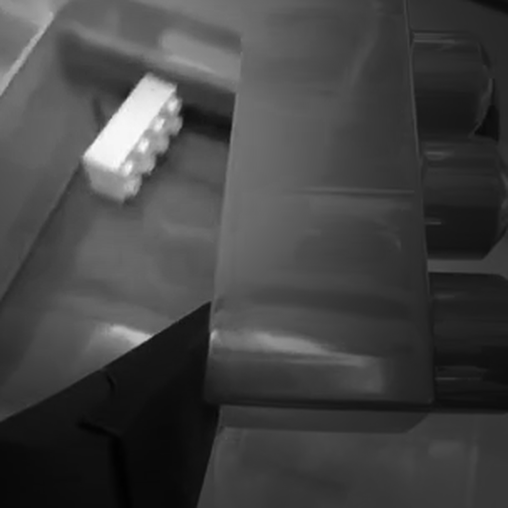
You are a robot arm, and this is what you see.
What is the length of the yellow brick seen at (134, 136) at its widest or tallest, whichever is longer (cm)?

7.5 cm

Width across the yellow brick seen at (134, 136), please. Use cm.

3.6 cm

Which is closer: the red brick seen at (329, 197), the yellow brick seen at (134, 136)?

The red brick

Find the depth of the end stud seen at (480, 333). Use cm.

9.3 cm

